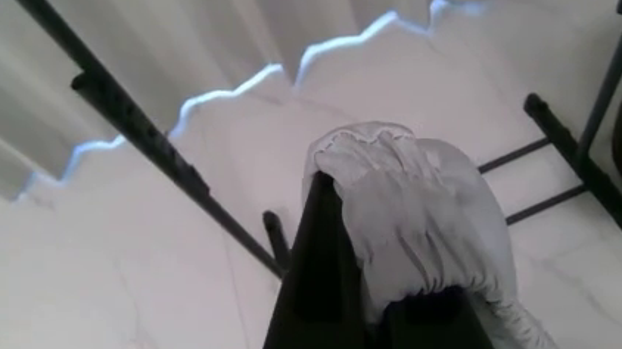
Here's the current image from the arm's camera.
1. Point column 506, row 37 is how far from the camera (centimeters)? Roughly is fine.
Roughly 133 cm.
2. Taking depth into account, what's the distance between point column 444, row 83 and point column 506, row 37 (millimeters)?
Roughly 224 mm.
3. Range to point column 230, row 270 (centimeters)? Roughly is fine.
Roughly 119 cm.
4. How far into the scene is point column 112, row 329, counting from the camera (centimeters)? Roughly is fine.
Roughly 119 cm.
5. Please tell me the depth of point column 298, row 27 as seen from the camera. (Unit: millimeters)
Roughly 1365 mm.
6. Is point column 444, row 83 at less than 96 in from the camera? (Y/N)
Y.
